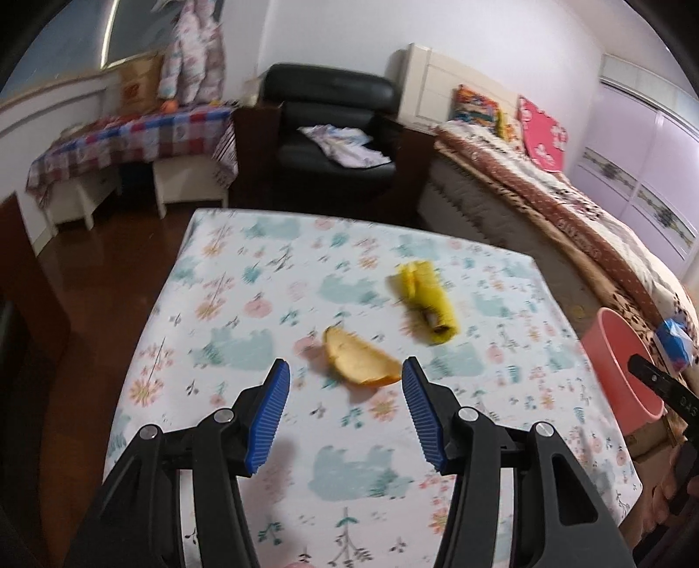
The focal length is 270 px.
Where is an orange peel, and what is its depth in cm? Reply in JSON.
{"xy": [361, 358], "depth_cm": 19.7}
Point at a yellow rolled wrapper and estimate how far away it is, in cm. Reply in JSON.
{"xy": [428, 302], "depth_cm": 24.5}
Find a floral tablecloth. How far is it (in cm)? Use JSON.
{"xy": [262, 306], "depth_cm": 22.8}
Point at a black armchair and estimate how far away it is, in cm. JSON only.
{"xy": [332, 127], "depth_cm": 119.7}
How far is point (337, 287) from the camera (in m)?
0.264
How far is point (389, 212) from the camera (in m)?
1.302
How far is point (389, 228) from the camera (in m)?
0.346
